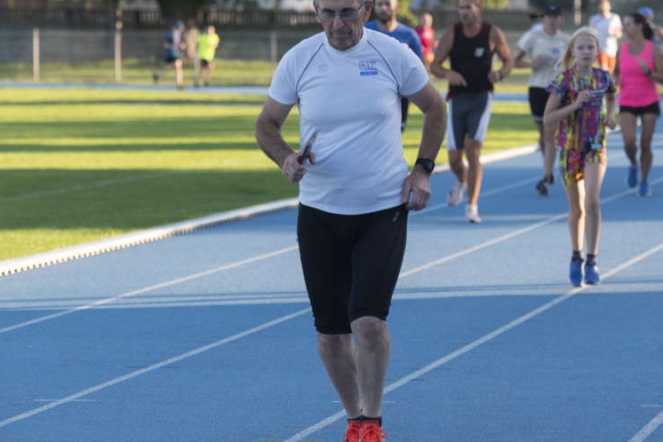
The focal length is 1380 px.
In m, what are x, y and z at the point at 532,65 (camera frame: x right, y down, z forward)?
(2.28, -1.77, 15.53)

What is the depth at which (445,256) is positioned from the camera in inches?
446

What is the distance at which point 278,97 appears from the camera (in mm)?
5670

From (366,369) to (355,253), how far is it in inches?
18.6

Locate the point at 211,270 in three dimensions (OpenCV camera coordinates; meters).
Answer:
(-0.93, 0.38, 10.66)

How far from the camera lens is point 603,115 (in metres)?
10.0

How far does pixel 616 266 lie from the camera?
1082cm

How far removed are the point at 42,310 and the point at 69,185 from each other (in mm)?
7587

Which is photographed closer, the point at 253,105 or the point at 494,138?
the point at 494,138

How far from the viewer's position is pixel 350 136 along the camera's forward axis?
18.1 feet

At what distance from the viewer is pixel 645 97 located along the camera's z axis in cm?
1575

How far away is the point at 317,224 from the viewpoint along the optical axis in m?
5.60

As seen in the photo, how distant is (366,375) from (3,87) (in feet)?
130

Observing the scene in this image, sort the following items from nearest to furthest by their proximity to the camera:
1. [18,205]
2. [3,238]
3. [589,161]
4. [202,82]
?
1. [589,161]
2. [3,238]
3. [18,205]
4. [202,82]

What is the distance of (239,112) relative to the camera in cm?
3142

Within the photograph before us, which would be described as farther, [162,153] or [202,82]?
[202,82]

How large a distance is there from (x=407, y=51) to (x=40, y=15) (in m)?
58.8

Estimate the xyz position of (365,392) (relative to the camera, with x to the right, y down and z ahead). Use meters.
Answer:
(0.14, 0.70, 5.58)

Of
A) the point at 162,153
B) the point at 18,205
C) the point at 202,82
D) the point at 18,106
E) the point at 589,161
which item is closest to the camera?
the point at 589,161

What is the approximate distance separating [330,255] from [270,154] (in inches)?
18.8

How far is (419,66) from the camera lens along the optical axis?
565cm

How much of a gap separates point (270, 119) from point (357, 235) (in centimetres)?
61

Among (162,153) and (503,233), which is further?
(162,153)
